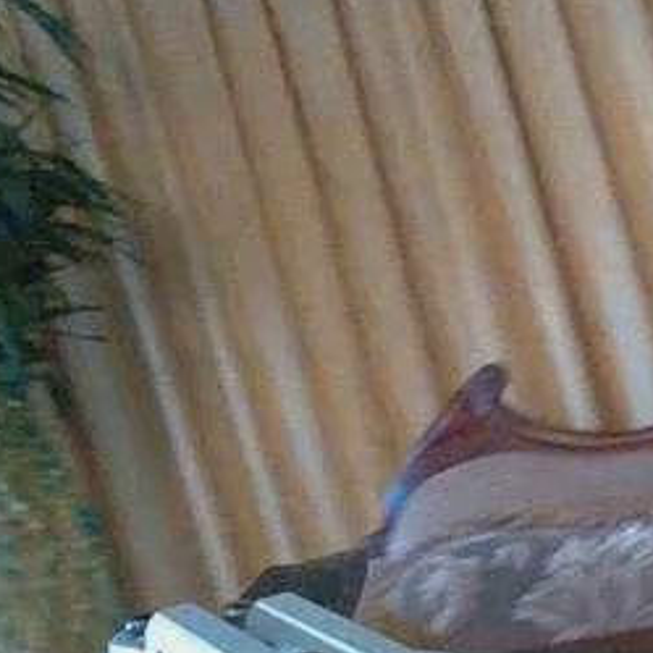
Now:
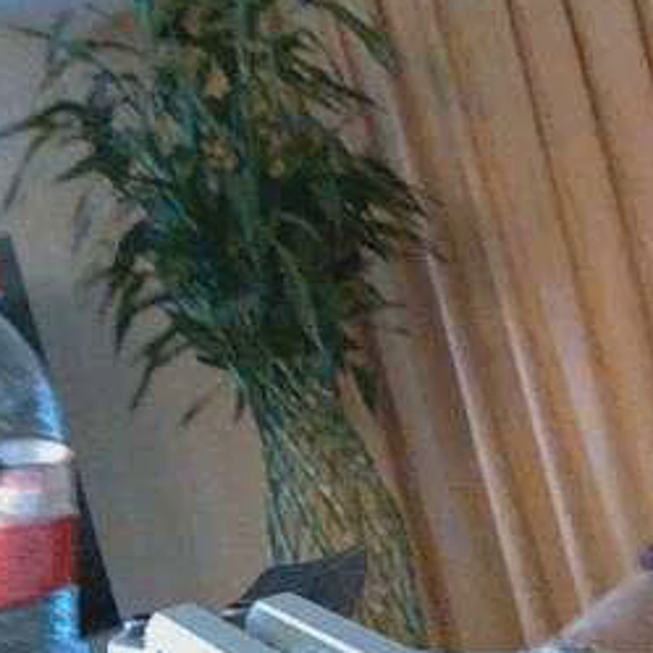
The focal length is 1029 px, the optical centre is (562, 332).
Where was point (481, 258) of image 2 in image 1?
[181, 264]
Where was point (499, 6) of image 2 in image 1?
[196, 7]
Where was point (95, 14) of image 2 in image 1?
out of view
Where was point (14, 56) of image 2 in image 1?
out of view
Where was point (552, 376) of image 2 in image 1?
[259, 382]
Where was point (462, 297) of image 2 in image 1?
[161, 305]
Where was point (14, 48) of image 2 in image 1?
out of view
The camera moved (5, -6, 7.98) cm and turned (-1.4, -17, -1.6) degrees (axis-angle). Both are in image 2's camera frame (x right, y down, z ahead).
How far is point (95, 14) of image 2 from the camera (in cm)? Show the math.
Match in image 1: out of view, so can't triangulate
Estimated depth ≈ 281.8 cm
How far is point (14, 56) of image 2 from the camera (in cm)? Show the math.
Match in image 1: out of view, so can't triangulate
Estimated depth ≈ 270.8 cm
